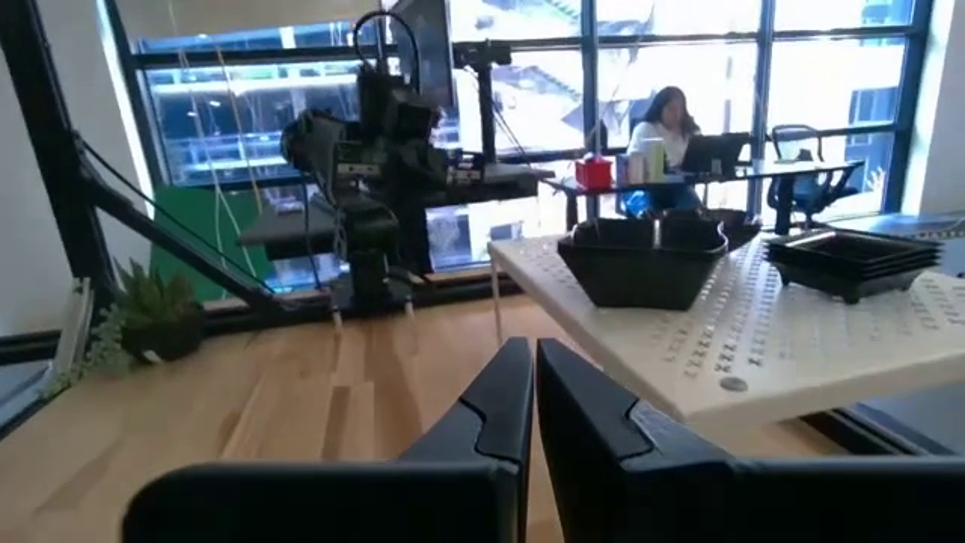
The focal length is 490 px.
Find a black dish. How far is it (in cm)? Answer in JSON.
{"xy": [641, 264], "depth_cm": 25.1}
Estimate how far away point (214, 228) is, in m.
3.11
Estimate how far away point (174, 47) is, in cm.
321.0
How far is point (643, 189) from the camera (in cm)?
249.0
